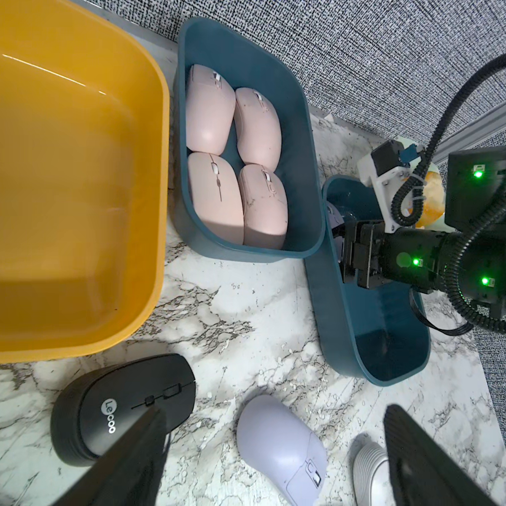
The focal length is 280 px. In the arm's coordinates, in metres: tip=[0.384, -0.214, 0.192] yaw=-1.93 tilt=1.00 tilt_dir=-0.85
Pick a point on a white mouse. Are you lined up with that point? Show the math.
White mouse: pixel (282, 448)
Going straight down, the gripper lands at: (151, 395)
Gap right in the picture: about 0.115 m
Gap up in the picture: about -0.043 m
Picture right, in the arm's axes = (cos(yaw), sin(yaw)) = (cos(-1.93), sin(-1.93)) = (-0.352, -0.936)
Picture up, in the arm's axes = (-sin(yaw), cos(yaw)) = (0.936, -0.352)
Move = gap right * picture right + gap up * picture up = 0.115 * (-0.352, -0.936) + (-0.043) * (0.936, -0.352) = (-0.081, -0.093) m
New position = tip + move = (0.384, -0.214) + (-0.081, -0.093) = (0.303, -0.307) m
Length of the move = sqrt((-0.081)^2 + (-0.093)^2) = 0.123 m
Lined up (within 0.02 m)? 0.123 >= 0.02, so no
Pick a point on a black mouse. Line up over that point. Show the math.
Black mouse: pixel (108, 397)
Going straight down, the gripper lands at: (151, 395)
Gap right in the picture: about -0.029 m
Gap up in the picture: about 0.000 m
Picture right, in the arm's axes = (cos(yaw), sin(yaw)) = (cos(-1.93), sin(-1.93)) = (-0.352, -0.936)
Picture up, in the arm's axes = (-sin(yaw), cos(yaw)) = (0.936, -0.352)
Move = gap right * picture right + gap up * picture up = -0.029 * (-0.352, -0.936) + 0.000 * (0.936, -0.352) = (0.010, 0.027) m
New position = tip + move = (0.384, -0.214) + (0.010, 0.027) = (0.394, -0.187) m
Length of the move = sqrt(0.010^2 + 0.027^2) = 0.029 m
Lined up to begin with (within 0.02 m)? 0.029 >= 0.02, so no
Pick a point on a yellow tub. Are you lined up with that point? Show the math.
Yellow tub: pixel (12, 100)
Going straight down, the gripper lands at: (151, 395)
Gap right in the picture: about -0.129 m
Gap up in the picture: about 0.202 m
Picture right, in the arm's axes = (cos(yaw), sin(yaw)) = (cos(-1.93), sin(-1.93)) = (-0.352, -0.936)
Picture up, in the arm's axes = (-sin(yaw), cos(yaw)) = (0.936, -0.352)
Move = gap right * picture right + gap up * picture up = -0.129 * (-0.352, -0.936) + 0.202 * (0.936, -0.352) = (0.234, 0.050) m
New position = tip + move = (0.384, -0.214) + (0.234, 0.050) = (0.618, -0.164) m
Length of the move = sqrt(0.234^2 + 0.050^2) = 0.239 m
Lined up (within 0.02 m)? 0.239 >= 0.02, so no
